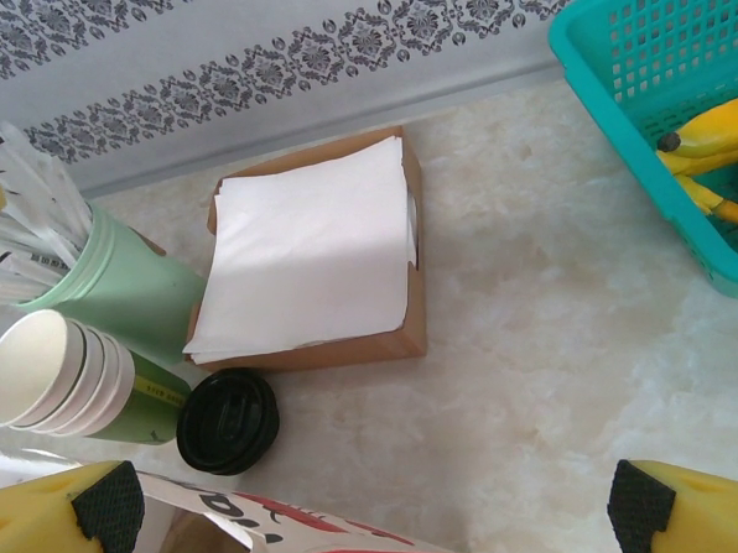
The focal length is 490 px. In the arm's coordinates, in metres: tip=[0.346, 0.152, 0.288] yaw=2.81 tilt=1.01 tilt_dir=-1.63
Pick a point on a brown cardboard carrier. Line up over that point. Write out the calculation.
Brown cardboard carrier: at (405, 343)
Going straight down, the gripper lands at: (540, 542)
Offset right in the picture ≈ -0.075 m
Offset up in the picture ≈ 0.140 m
Picture right, in the arm's axes = (cos(yaw), sin(yaw)) = (cos(2.81), sin(2.81)) = (-0.946, 0.326)
Picture up, in the arm's axes = (-sin(yaw), cos(yaw)) = (-0.326, -0.946)
Move = offset right · picture right + offset up · picture up = -0.075 · (-0.946, 0.326) + 0.140 · (-0.326, -0.946) = (0.025, -0.157) m
Goal = tip + move = (0.346, 0.152) + (0.025, -0.157) = (0.371, -0.005) m
Length of the move = √(0.025² + (-0.157)²) = 0.159 m
Lined up before moving (within 0.02 m)? 0.159 ≥ 0.02, so no
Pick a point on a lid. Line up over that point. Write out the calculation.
Lid: at (229, 421)
Going straight down, the gripper lands at: (540, 542)
Offset right in the picture ≈ -0.242 m
Offset up in the picture ≈ 0.098 m
Picture right, in the arm's axes = (cos(yaw), sin(yaw)) = (cos(2.81), sin(2.81)) = (-0.946, 0.326)
Picture up, in the arm's axes = (-sin(yaw), cos(yaw)) = (-0.326, -0.946)
Move = offset right · picture right + offset up · picture up = -0.242 · (-0.946, 0.326) + 0.098 · (-0.326, -0.946) = (0.197, -0.172) m
Goal = tip + move = (0.346, 0.152) + (0.197, -0.172) = (0.543, -0.020) m
Length of the move = √(0.197² + (-0.172)²) = 0.262 m
Lined up before moving (within 0.02 m)? 0.262 ≥ 0.02, so no
